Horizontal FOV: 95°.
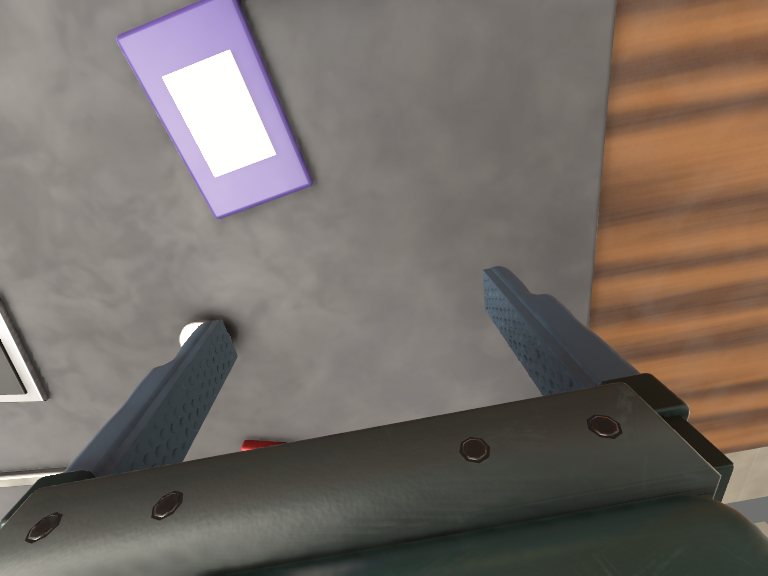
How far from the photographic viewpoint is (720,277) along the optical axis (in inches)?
12.31

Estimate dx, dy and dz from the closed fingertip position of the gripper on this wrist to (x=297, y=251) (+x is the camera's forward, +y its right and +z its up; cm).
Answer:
(11.2, -5.3, 3.9)

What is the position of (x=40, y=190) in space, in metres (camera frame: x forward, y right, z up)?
(0.234, -0.229, 0.065)

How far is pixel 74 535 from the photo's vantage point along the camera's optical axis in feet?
0.18

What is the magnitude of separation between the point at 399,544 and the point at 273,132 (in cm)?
23.1

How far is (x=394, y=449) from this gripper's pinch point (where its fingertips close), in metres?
0.10

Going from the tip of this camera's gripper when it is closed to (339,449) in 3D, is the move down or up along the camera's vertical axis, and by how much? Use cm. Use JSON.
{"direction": "down", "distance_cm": 1.7}

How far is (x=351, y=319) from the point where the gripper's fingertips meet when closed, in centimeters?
14.1

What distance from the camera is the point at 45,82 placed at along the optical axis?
0.21 meters

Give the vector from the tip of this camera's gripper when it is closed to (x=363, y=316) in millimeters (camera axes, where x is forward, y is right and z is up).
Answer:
(139, -5, -12)

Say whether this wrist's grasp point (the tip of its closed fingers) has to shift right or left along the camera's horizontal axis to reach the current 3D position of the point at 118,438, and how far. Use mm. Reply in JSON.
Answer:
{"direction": "left", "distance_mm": 57}

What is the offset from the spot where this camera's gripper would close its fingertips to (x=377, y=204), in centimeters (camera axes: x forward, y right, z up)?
(10.1, 0.7, 7.1)

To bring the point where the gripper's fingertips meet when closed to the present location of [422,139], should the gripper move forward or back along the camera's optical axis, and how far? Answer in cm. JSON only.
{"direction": "forward", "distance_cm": 8.4}

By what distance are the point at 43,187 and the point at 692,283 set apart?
1.679ft

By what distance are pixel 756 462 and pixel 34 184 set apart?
2.56 m

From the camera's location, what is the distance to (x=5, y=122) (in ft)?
0.71

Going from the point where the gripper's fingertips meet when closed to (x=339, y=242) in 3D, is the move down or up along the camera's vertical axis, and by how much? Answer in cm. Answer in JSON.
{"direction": "up", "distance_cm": 4.5}

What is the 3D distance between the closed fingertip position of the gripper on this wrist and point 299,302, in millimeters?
141

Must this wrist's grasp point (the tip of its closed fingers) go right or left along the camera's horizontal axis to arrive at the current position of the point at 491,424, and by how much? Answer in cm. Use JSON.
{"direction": "right", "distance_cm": 3.0}

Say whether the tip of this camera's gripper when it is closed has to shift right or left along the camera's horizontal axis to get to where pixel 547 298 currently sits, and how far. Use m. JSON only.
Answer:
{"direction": "right", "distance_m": 0.066}
